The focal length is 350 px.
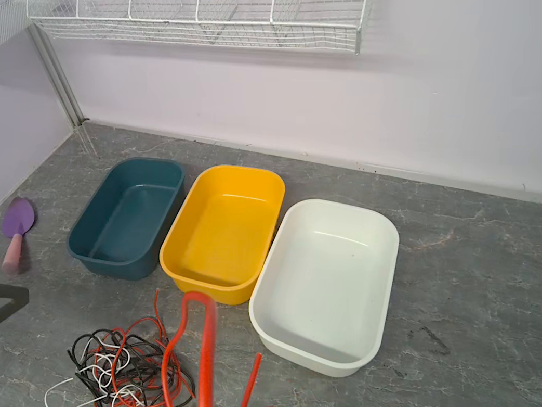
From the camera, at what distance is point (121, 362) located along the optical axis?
459 millimetres

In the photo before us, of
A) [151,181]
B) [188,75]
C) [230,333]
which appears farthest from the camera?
[188,75]

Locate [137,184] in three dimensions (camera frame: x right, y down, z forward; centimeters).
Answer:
(-28.5, -3.8, 70.9)

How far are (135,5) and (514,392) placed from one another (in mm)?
830

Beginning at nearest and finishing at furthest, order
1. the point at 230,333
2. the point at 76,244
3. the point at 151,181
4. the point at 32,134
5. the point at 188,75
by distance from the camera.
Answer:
1. the point at 230,333
2. the point at 76,244
3. the point at 151,181
4. the point at 188,75
5. the point at 32,134

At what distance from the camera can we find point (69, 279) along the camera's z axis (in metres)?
0.569

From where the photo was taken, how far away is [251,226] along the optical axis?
63.9cm

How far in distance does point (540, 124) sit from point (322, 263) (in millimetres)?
379

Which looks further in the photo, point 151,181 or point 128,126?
point 128,126

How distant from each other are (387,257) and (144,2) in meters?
0.615

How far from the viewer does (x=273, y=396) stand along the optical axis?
44.9cm

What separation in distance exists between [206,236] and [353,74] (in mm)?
368

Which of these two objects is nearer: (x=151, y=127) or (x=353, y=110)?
(x=353, y=110)

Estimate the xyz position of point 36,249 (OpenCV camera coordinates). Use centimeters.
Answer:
(-46.7, 8.3, 61.6)

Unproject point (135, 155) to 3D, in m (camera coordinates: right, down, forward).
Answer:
(-0.327, -0.108, 0.805)

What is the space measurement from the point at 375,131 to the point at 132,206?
19.34 inches

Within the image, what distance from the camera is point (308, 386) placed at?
1.505ft

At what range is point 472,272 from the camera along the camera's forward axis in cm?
57.7

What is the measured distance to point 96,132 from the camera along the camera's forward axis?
0.876 meters

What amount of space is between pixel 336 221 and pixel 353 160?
0.691 feet

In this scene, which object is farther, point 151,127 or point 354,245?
point 151,127

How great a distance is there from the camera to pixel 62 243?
0.626 meters

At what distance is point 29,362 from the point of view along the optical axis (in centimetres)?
46.8
